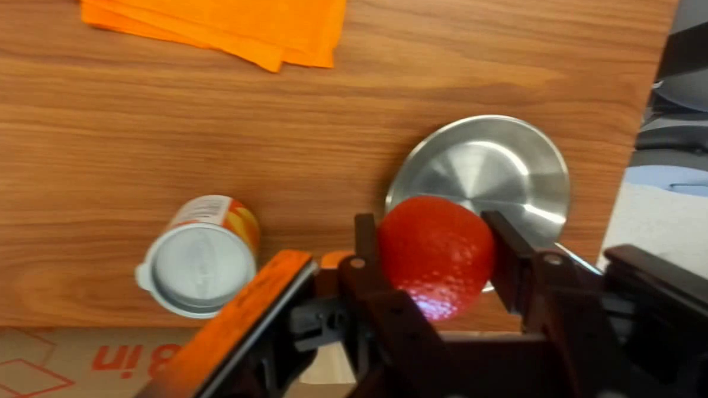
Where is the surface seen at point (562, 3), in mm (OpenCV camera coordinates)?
(146, -137, 304)

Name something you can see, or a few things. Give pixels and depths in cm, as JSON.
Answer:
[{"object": "pan", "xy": [479, 164], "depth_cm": 33.3}, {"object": "toy", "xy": [435, 254], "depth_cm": 14.6}]

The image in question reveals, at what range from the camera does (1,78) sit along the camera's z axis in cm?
28.1

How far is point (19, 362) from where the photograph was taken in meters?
0.311

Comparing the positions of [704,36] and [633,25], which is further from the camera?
[704,36]

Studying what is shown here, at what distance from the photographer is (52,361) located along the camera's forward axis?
31.5 centimetres

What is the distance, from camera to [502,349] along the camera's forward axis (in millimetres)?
94

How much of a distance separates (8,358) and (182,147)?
7.73 inches

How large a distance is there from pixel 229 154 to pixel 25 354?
0.685 feet

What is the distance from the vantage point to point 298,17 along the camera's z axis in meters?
0.280

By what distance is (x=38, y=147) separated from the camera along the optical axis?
0.297 metres

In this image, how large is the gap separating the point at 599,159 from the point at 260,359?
13.39 inches

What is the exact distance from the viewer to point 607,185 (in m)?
0.356

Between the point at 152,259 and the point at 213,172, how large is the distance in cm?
8.1

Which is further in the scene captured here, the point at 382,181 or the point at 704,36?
the point at 704,36

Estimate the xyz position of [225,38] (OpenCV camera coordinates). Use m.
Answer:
(-0.083, -0.104, 0.281)

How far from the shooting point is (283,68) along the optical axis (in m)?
0.298

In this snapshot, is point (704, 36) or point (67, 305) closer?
point (67, 305)
